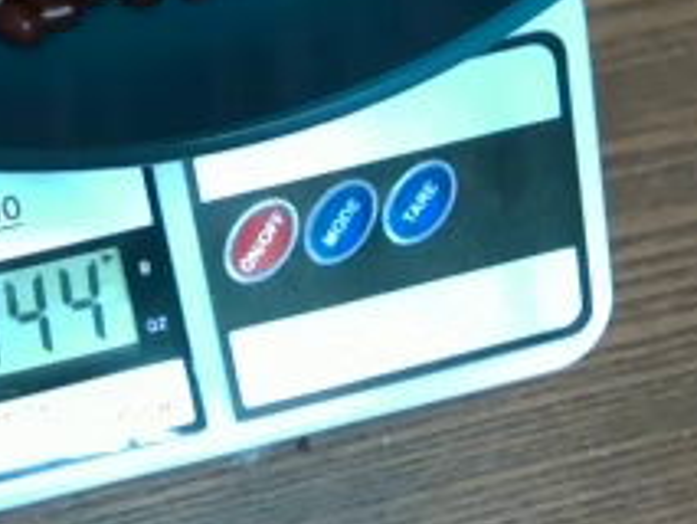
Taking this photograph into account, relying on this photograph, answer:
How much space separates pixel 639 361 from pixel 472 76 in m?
0.074

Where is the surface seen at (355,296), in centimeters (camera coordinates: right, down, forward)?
(0.0, 0.6, 19.4)

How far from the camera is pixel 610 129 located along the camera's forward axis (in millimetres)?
222

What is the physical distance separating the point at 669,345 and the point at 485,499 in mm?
48

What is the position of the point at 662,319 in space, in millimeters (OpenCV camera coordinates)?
(61, 11, 230)

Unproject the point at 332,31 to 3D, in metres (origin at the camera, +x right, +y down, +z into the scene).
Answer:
(-0.002, -0.027, 0.125)

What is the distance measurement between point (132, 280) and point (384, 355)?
1.90 inches

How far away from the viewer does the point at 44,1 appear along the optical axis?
14.1 centimetres

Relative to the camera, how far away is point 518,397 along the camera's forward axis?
223mm

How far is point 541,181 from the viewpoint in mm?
199

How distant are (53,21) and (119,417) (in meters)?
0.075

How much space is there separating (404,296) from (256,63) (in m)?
0.082

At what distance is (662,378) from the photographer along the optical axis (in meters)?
0.231

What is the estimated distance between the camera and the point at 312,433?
21.2 cm

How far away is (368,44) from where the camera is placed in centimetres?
11.5

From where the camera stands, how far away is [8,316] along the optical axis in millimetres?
175

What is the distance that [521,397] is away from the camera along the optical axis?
0.733 ft
